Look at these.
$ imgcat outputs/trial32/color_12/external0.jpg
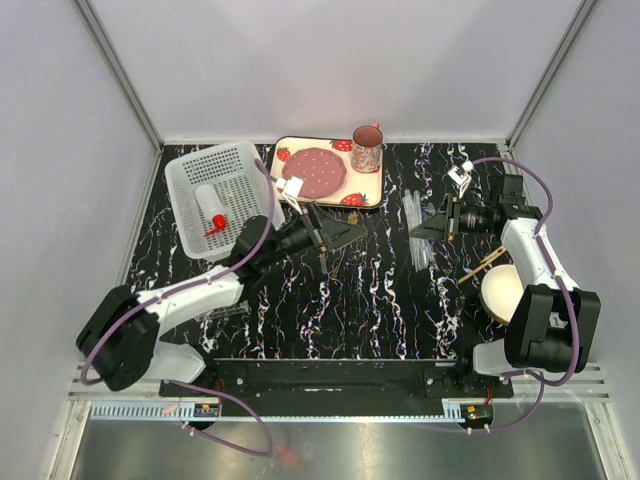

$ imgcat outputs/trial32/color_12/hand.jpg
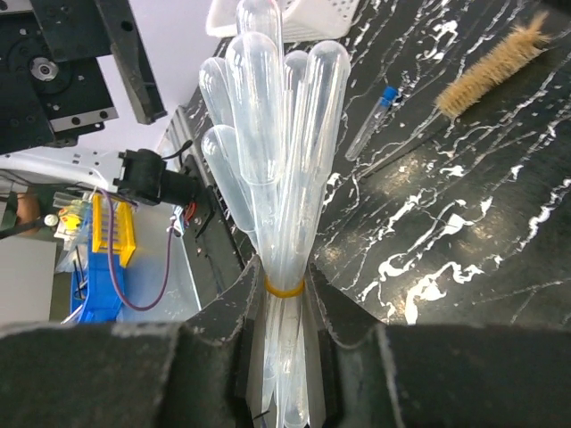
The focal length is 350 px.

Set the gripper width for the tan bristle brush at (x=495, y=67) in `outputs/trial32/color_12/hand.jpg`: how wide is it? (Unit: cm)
2.7 centimetres
